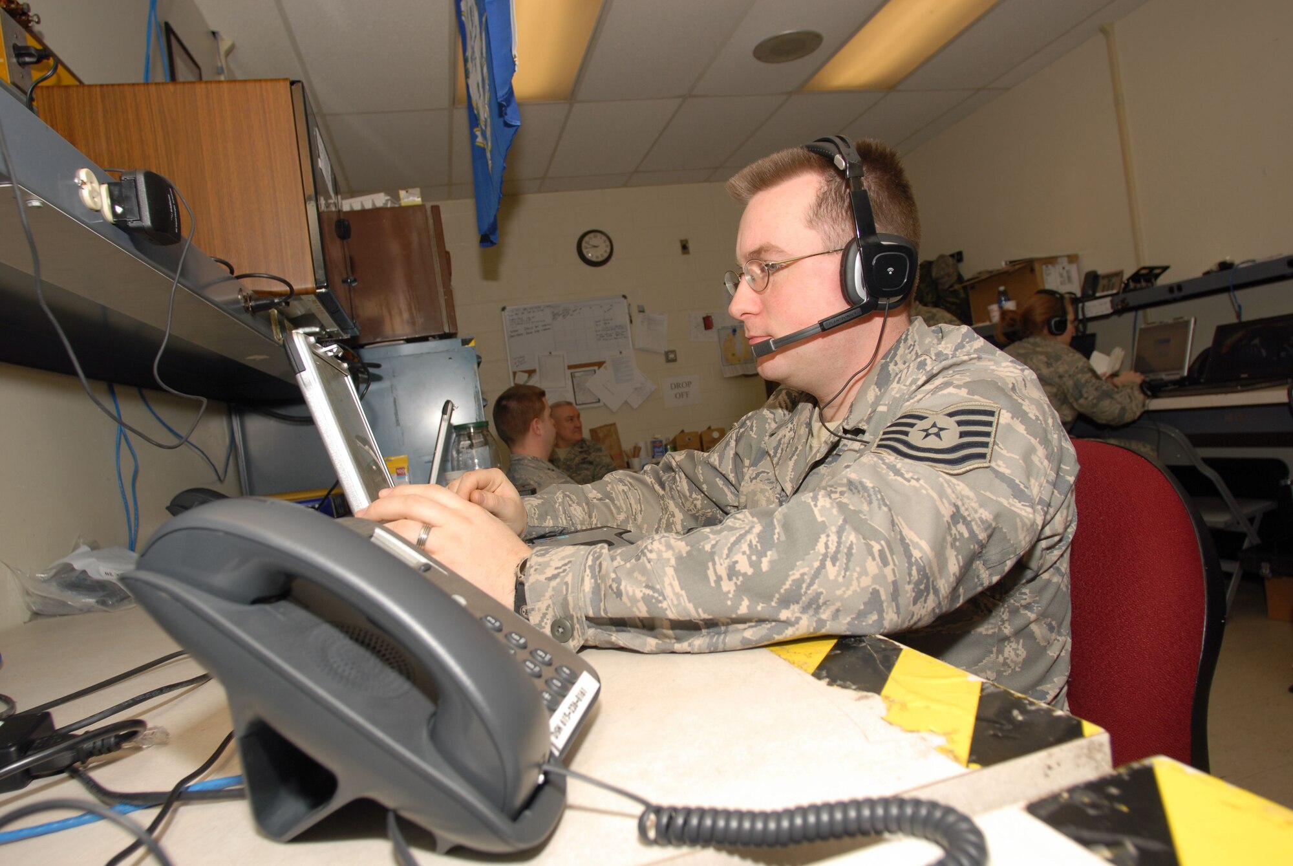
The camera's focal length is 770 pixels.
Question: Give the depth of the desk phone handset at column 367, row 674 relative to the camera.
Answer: From the lens, the desk phone handset at column 367, row 674 is about 34.3 cm away.

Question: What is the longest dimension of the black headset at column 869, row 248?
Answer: At its longest, the black headset at column 869, row 248 measures roughly 18.7 cm.

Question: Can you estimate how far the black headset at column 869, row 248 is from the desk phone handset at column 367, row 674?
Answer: The distance from the desk phone handset at column 367, row 674 to the black headset at column 869, row 248 is 63.9 cm.

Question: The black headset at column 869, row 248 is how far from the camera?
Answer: The range from the camera to the black headset at column 869, row 248 is 78.8 cm.

